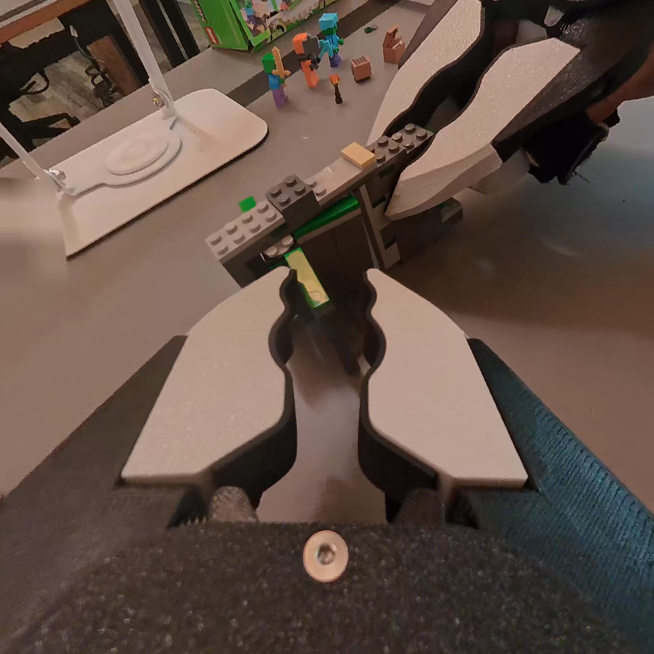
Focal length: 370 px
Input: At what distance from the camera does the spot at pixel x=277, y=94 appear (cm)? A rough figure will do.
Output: about 35 centimetres
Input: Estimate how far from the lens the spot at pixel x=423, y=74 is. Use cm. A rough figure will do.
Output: about 16 centimetres
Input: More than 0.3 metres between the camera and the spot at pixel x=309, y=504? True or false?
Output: false
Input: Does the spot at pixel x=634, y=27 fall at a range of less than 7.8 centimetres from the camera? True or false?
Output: false
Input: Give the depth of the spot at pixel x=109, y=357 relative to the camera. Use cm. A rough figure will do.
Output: about 24 centimetres
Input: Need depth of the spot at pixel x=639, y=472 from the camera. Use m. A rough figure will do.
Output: about 0.15 metres
